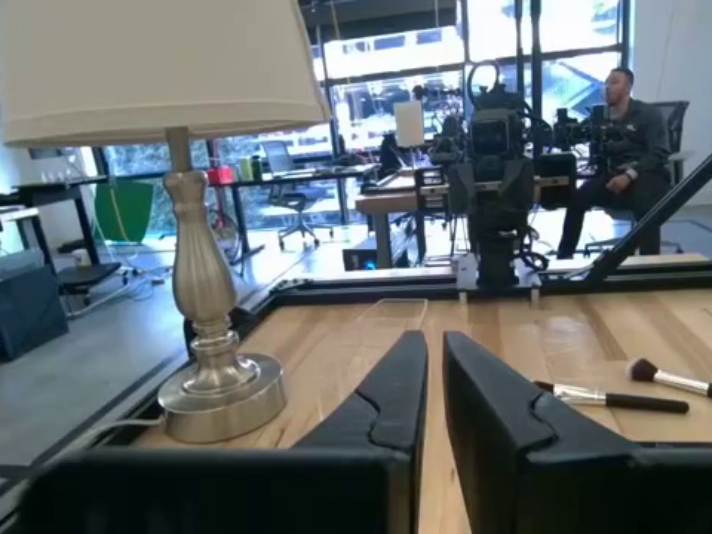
In terms of distance to the camera, between the point at column 496, row 343 and the point at column 156, row 365 the larger belongs to the point at column 156, row 365.
The actual distance between the point at column 79, row 465 and the point at column 70, row 344 is close to 3.74 m.
In camera coordinates, the point at column 97, row 318 has a depth of 3.69 m.
The point at column 407, row 43 is at a depth of 4.32 m.
In this photo, of the point at column 79, row 465 and the point at column 70, row 344, the one closer to the camera is the point at column 79, row 465.
From the lens, the point at column 61, row 361 is about 2.99 m away.
